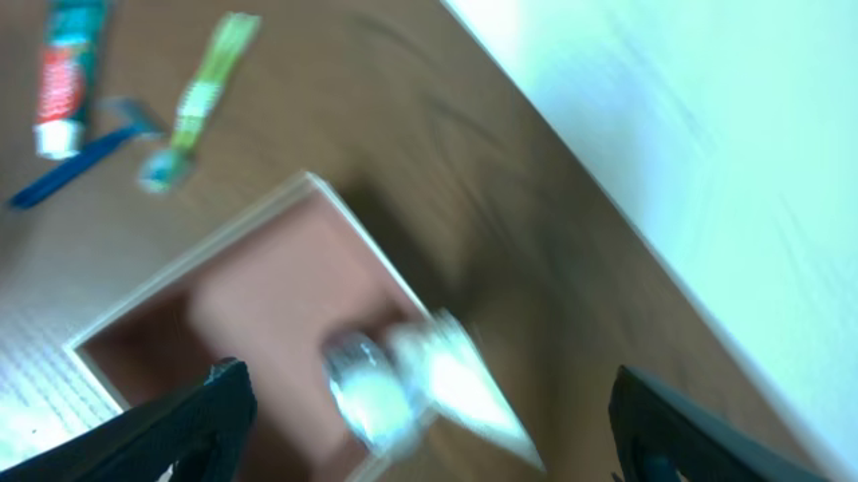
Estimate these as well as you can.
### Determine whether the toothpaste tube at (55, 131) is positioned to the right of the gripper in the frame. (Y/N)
N.

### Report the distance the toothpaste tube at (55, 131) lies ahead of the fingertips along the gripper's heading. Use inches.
10.6 in.

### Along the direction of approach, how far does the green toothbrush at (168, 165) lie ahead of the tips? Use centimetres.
29.4 cm.

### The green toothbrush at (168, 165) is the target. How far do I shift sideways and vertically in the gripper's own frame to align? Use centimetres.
22.5 cm to the left; 2.6 cm down.

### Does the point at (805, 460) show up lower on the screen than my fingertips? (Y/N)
Y.

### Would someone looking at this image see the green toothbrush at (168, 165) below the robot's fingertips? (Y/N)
N.

